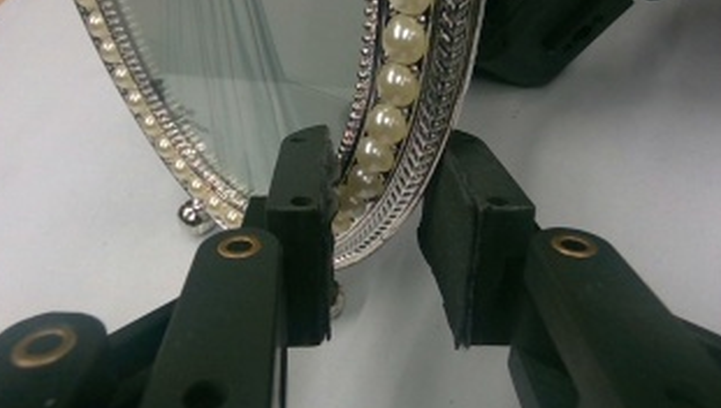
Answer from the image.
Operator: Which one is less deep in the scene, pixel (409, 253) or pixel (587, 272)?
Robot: pixel (587, 272)
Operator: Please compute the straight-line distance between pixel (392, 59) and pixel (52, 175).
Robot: 18.1 centimeters
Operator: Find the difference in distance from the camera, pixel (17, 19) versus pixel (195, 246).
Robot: 13.4 centimeters
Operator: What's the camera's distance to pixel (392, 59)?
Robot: 9.0 centimeters
